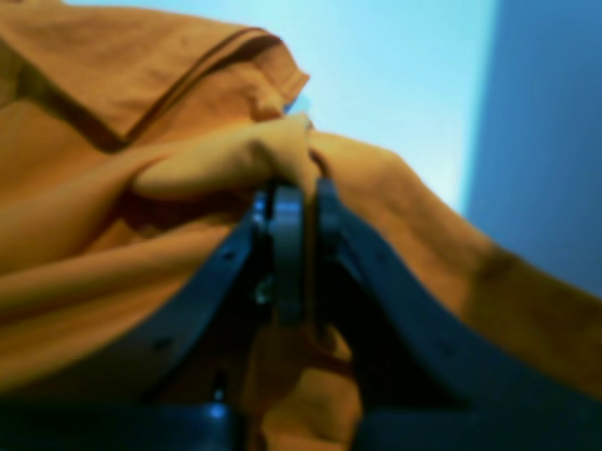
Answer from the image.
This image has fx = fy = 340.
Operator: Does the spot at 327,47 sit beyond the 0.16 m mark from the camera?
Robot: Yep.
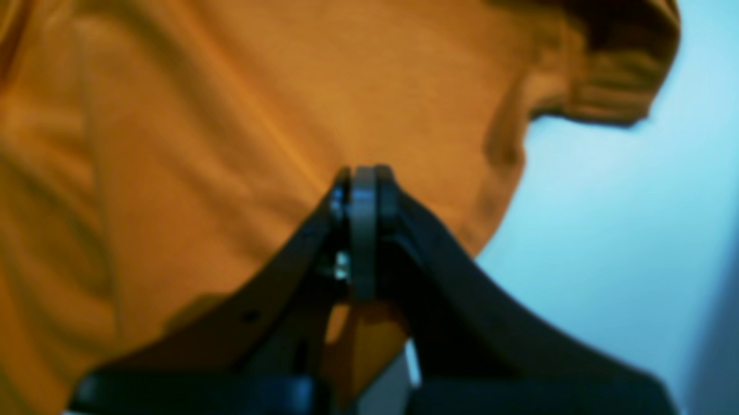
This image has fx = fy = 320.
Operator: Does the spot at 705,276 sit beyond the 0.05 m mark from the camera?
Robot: Yep.
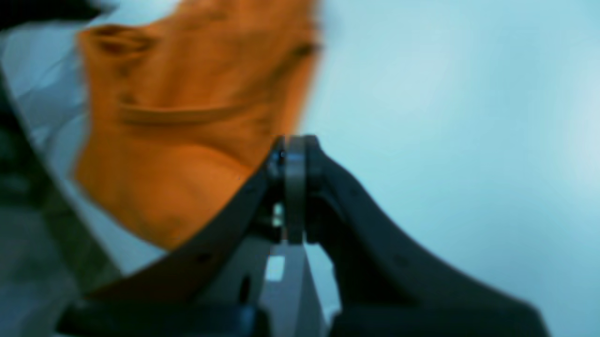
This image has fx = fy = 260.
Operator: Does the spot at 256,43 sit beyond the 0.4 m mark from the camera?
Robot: Nope.
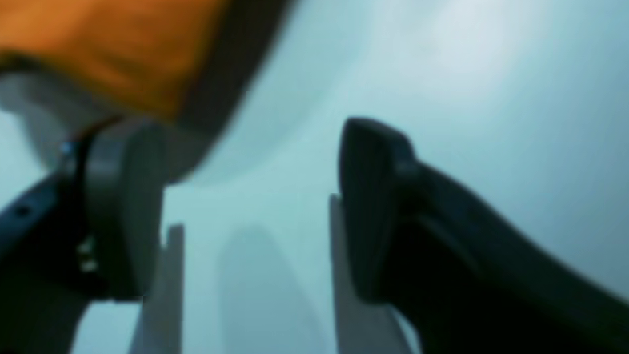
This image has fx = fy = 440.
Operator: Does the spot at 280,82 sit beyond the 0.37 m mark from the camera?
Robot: Nope.
